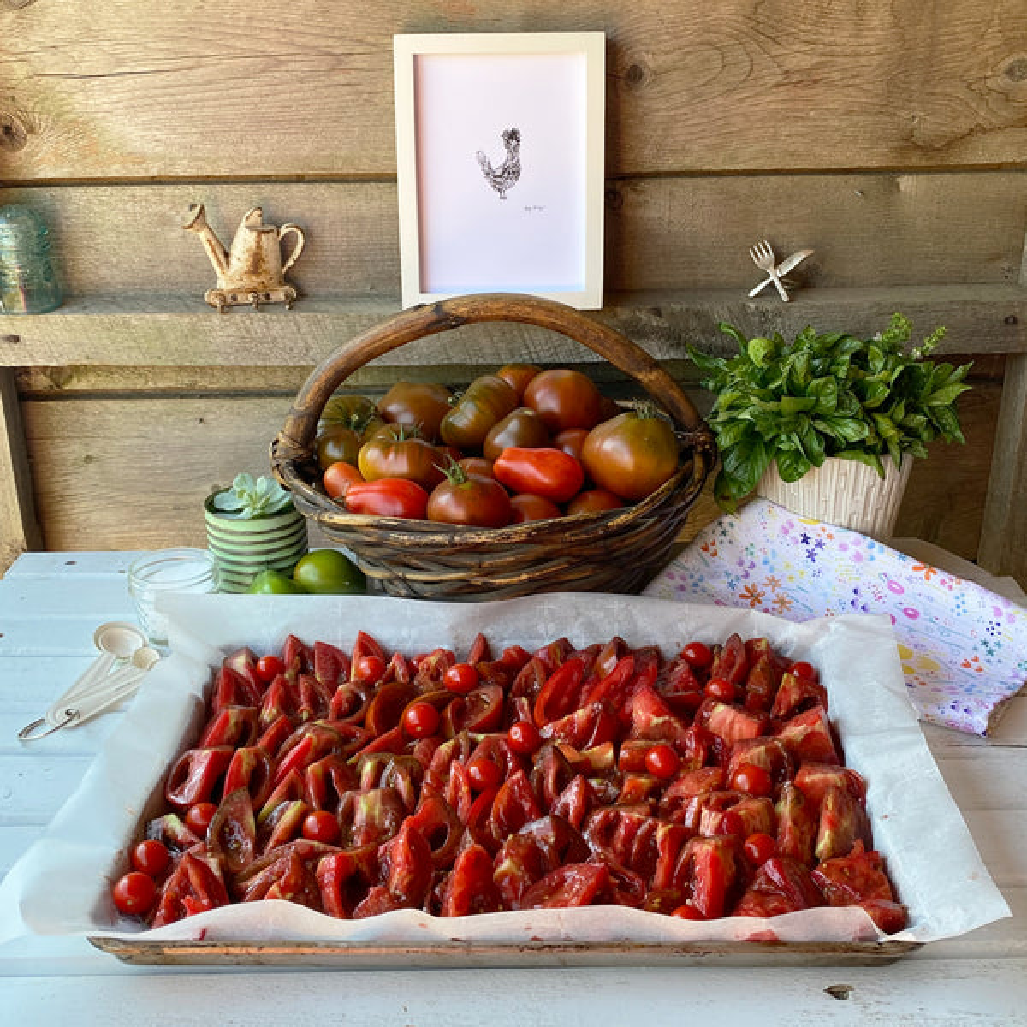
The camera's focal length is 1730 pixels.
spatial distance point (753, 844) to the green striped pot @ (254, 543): 0.5 m
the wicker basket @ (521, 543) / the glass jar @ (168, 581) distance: 0.3 m
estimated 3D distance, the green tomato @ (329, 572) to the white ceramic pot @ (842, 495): 0.4 m
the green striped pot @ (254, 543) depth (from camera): 1.4 m
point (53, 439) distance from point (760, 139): 0.7 m
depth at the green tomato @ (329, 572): 1.4 m
